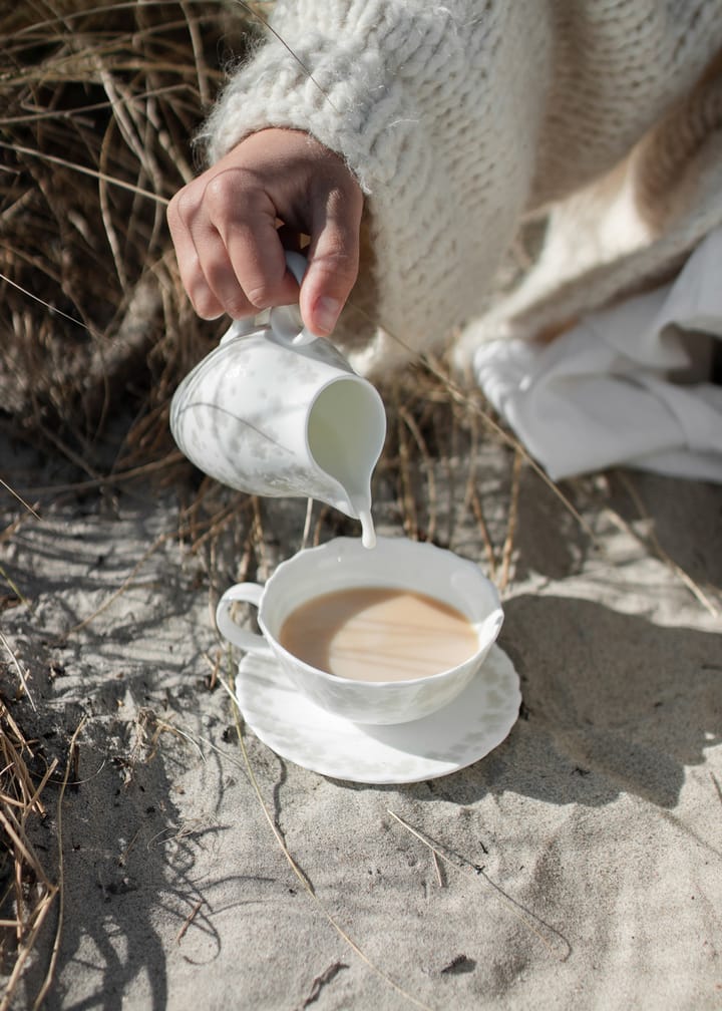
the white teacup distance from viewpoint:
76.3 cm
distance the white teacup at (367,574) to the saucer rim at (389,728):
9.3 cm
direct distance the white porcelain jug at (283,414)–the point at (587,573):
29.4 cm
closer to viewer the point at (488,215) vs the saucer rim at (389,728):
the saucer rim at (389,728)
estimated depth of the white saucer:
69.7 cm
